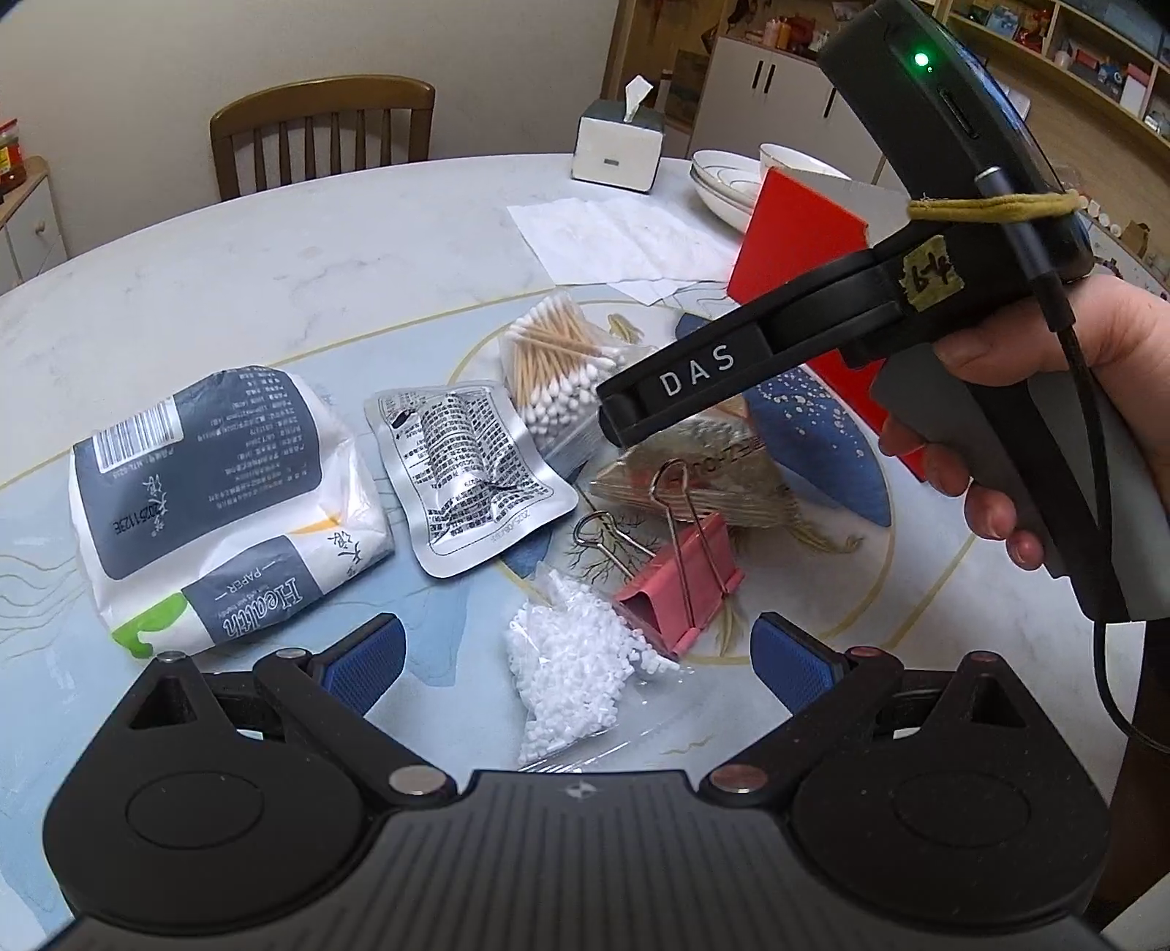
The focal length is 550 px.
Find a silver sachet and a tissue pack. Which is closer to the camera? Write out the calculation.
Silver sachet: at (465, 469), depth ≈ 21.6 cm
Tissue pack: at (213, 498), depth ≈ 15.5 cm
Depths: 15.5 < 21.6
Closer: tissue pack
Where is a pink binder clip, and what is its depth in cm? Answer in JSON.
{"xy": [681, 586], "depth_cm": 19.3}
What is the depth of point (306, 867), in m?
0.041
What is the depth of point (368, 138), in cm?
90.2
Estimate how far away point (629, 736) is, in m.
0.173
